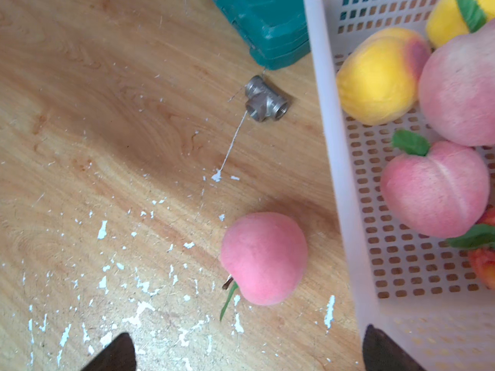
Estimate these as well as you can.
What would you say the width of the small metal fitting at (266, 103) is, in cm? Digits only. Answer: 5.2
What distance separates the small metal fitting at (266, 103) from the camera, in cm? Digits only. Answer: 28.3
